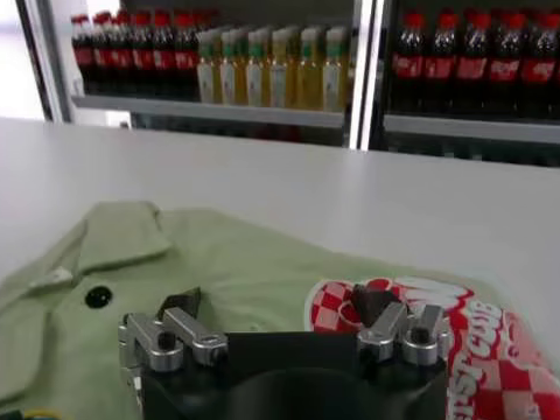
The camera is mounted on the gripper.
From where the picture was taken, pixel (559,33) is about 87cm away.
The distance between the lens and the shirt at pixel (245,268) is 29cm.
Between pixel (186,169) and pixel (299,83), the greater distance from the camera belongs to pixel (299,83).
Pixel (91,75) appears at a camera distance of 122cm.
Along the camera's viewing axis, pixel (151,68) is 114cm out.
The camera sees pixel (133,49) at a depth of 113cm.
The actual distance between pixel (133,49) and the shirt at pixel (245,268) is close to 107cm.
